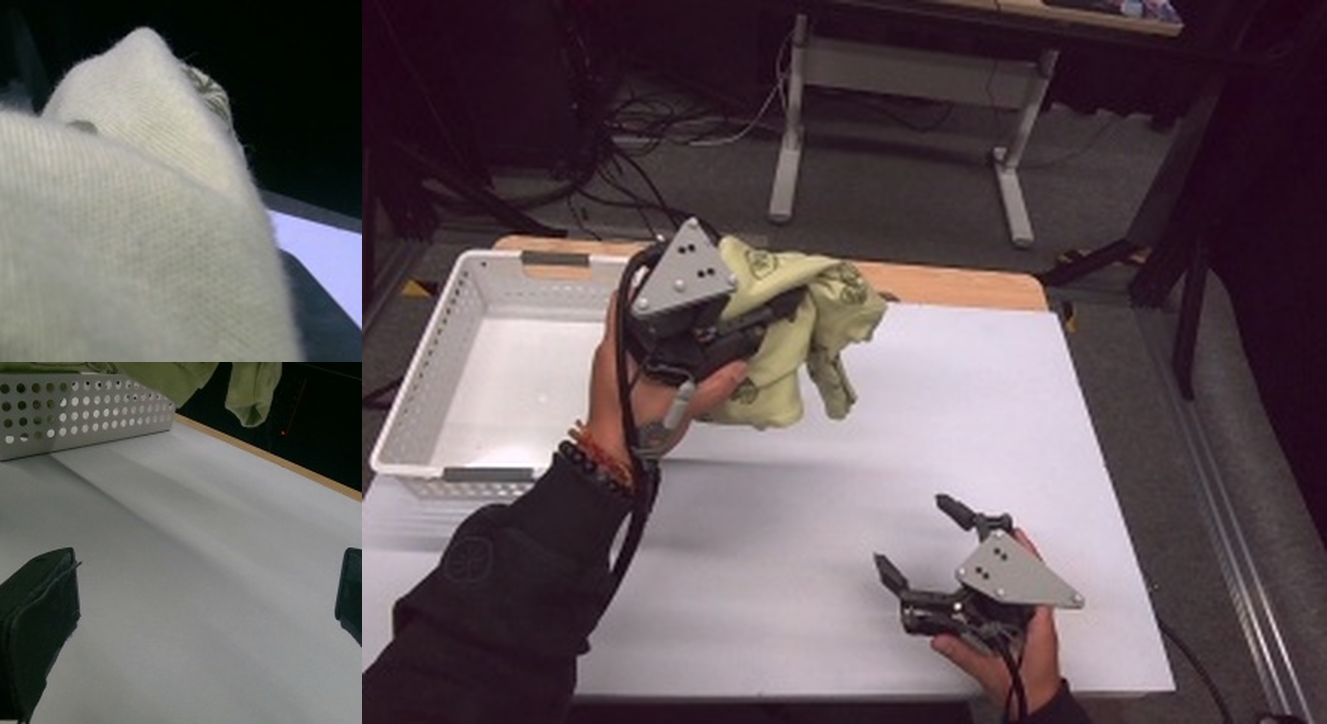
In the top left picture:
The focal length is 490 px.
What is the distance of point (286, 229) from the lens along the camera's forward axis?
0.547 metres

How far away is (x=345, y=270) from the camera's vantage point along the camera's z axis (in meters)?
0.495

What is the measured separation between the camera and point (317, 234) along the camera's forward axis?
1.773ft

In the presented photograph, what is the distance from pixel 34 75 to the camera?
1.469m

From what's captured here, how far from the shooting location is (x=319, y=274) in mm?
488
